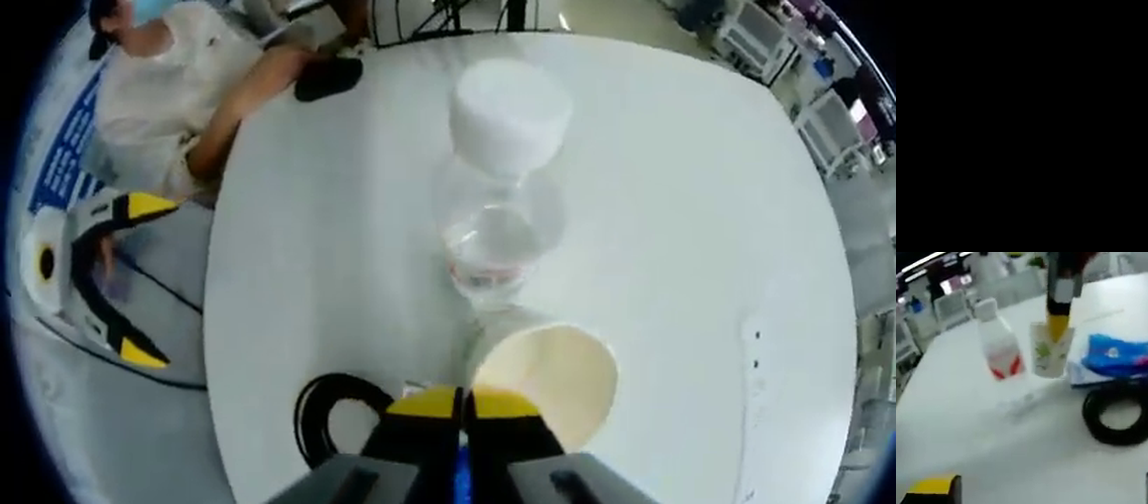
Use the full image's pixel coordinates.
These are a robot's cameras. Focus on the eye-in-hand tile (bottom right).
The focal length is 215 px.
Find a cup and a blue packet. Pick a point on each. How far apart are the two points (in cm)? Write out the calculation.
Cup: at (1049, 346), depth ≈ 31.0 cm
Blue packet: at (1122, 354), depth ≈ 34.7 cm
Offset in the image plane ≈ 12.4 cm
Depth offset = 34.7 − 31.0 = 3.7 cm
Straight-line distance = √(offset in the image plane² + depth offset²) = √(12.4² + 3.7²) = 12.9 cm
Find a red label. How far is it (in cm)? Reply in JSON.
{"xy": [1002, 361], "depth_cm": 29.6}
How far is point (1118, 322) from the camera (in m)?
0.560
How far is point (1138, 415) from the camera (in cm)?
27.2
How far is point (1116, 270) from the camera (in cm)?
275.6
